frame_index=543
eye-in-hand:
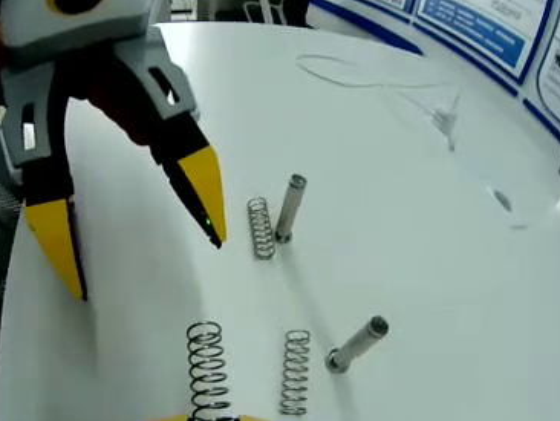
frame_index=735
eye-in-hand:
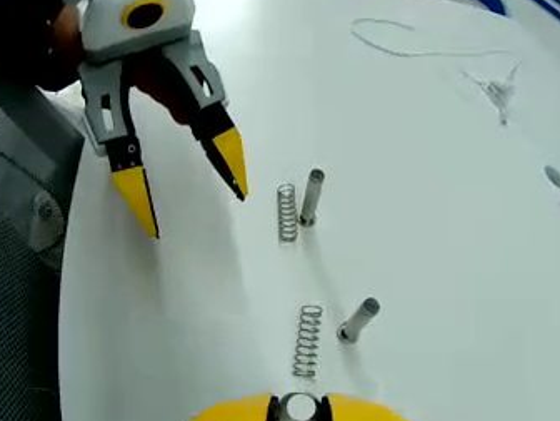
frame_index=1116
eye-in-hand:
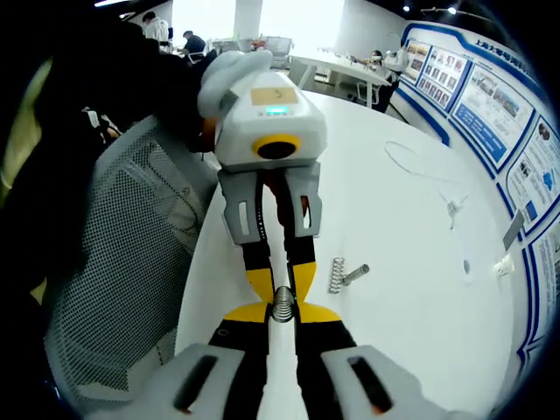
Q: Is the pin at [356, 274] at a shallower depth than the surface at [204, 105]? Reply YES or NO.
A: NO.
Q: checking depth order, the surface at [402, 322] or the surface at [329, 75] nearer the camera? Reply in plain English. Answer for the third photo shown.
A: Of the surface at [402, 322] and the surface at [329, 75], nearest the camera position is the surface at [402, 322].
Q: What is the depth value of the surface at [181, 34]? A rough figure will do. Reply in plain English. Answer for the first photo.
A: Looking through the camera, the surface at [181, 34] is about 61 centimeters away.
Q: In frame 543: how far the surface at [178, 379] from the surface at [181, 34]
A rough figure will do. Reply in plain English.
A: The actual distance between the surface at [178, 379] and the surface at [181, 34] is close to 68 centimeters.
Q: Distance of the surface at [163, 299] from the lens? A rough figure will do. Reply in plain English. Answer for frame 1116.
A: The depth of the surface at [163, 299] is 20 centimeters.
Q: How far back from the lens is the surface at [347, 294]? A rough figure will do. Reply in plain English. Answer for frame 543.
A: Along the camera's viewing axis, the surface at [347, 294] is 23 centimeters out.
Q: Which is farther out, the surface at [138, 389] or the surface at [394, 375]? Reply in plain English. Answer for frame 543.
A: From the camera's viewpoint, the farther of the surface at [138, 389] and the surface at [394, 375] is the surface at [394, 375].
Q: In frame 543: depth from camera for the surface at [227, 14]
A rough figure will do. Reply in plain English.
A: The distance between the lens and the surface at [227, 14] is 235 centimeters.
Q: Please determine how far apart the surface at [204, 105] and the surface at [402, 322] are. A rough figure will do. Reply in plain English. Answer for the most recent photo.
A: As the crow flies, the surface at [204, 105] to the surface at [402, 322] is 35 centimeters.
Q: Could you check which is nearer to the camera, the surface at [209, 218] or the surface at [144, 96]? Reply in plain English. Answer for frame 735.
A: In the comparison between the surface at [209, 218] and the surface at [144, 96], the closer to the camera is the surface at [209, 218].
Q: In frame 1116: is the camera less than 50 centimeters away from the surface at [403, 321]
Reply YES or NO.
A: YES.
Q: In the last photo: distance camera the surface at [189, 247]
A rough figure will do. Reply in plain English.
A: The distance from the camera to the surface at [189, 247] is 27 centimeters.
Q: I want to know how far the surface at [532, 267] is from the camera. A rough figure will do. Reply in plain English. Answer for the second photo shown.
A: The photo places the surface at [532, 267] at a depth of 30 centimeters.
